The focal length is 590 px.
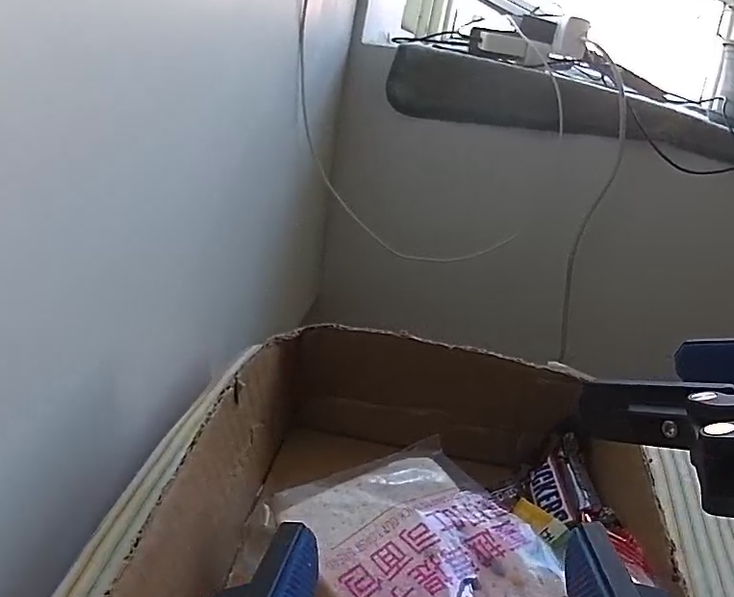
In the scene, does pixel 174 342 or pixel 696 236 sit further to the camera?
pixel 696 236

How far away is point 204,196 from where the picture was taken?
1.174 feet

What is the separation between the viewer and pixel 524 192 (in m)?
0.640

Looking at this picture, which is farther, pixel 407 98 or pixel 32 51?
pixel 407 98

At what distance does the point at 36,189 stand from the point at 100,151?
0.149 feet

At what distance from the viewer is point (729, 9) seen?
3.676 ft

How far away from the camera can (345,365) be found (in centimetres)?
29.6

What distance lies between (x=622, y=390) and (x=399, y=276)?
55.4cm

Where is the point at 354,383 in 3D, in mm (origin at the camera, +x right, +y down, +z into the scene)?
(-7, 43, 300)

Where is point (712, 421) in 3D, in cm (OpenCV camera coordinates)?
(7.3, 2.4, 10.8)

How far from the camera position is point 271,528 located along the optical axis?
198mm

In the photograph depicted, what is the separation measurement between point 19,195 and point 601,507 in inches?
10.29

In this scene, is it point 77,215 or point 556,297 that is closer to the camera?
point 77,215

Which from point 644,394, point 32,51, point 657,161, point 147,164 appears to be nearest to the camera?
point 644,394

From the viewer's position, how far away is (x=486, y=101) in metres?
0.613

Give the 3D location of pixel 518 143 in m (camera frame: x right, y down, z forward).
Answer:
(0.161, -0.172, 0.622)

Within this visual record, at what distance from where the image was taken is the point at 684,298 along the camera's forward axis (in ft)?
2.101

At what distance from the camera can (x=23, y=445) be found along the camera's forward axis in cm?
20.6

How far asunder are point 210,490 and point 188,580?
3.7 cm

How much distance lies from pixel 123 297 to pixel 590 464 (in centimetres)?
24.5

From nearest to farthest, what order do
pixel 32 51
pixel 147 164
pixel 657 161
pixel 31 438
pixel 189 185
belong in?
pixel 32 51
pixel 31 438
pixel 147 164
pixel 189 185
pixel 657 161

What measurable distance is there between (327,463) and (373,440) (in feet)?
0.105

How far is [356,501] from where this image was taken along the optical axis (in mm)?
209
